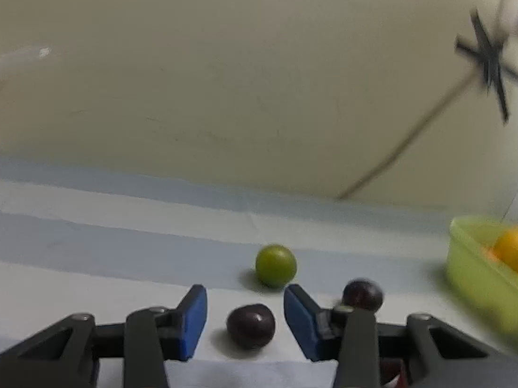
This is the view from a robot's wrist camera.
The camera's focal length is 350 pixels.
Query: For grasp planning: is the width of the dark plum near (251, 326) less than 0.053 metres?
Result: Yep.
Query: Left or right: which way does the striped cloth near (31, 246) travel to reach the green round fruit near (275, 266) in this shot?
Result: Right.
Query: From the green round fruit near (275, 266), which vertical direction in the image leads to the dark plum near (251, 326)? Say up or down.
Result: Down.
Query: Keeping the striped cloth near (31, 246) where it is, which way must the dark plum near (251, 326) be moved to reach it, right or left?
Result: Left.
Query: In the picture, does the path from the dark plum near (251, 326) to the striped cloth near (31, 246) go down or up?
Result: Up.
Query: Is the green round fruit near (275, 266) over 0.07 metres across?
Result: Nope.
